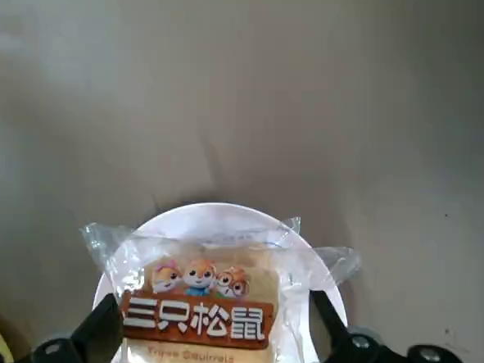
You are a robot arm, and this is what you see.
**point 218,335 or point 170,78 nearer to camera
A: point 218,335
B: point 170,78**
A: point 218,335

**So how far away from us is the labelled bread pack near 200,312 in this picture?
A: 30 centimetres
B: 44 centimetres
C: 20 centimetres
D: 14 centimetres**
D: 14 centimetres

**How much distance separates the camera from point 471,221?
A: 104 centimetres
B: 49 centimetres
C: 23 centimetres**
C: 23 centimetres

**Could you work out the distance between point 191,202 and point 218,335?
A: 4 centimetres
B: 13 centimetres
C: 8 centimetres
D: 3 centimetres**
B: 13 centimetres

**Estimate how far from the lens point 191,202 is.
A: 42 centimetres
B: 25 centimetres
C: 69 centimetres**
B: 25 centimetres

